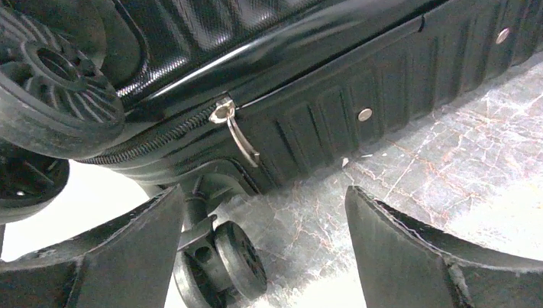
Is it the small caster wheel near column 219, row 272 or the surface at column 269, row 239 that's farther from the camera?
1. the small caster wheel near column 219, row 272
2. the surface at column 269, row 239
2
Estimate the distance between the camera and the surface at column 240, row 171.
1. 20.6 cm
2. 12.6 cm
1
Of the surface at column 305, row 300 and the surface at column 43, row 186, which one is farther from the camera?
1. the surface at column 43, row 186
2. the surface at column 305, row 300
2
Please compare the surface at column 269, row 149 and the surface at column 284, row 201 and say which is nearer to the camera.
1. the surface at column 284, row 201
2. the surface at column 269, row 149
2
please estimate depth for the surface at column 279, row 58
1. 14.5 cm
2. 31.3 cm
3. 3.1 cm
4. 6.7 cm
1
